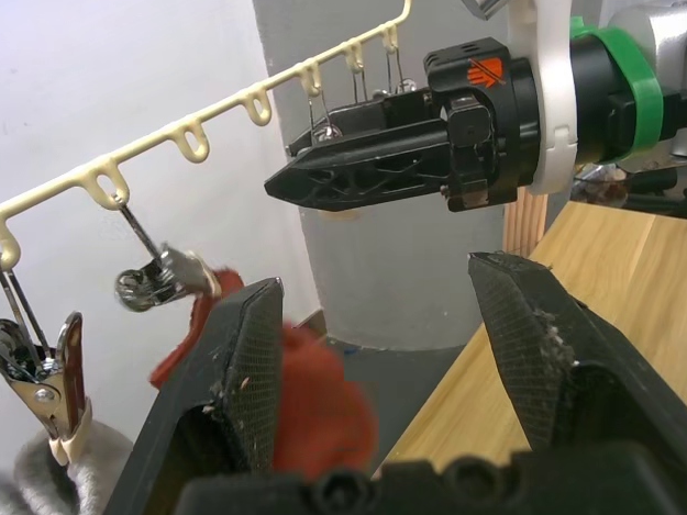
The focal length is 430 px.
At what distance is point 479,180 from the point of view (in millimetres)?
157

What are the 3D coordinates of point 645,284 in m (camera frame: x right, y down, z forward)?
(0.302, 0.027, 0.424)

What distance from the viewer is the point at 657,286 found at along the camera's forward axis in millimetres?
419

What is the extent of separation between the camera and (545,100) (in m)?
0.149

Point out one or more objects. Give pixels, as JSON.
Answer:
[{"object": "clip", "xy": [156, 282]}]

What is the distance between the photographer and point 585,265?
0.463 metres

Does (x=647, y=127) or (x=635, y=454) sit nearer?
(x=635, y=454)

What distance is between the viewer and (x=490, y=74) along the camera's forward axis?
0.152 metres

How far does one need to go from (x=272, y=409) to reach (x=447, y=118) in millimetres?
112

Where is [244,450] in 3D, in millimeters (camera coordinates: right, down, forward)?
(-15, 30, 67)

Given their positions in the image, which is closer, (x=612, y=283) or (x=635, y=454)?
(x=635, y=454)

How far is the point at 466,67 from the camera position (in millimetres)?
153

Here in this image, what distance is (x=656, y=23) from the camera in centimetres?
14.8

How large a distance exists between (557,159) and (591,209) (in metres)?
0.453

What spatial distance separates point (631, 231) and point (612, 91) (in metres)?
0.418

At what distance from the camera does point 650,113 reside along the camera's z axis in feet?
0.481

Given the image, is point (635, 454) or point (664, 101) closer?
point (635, 454)
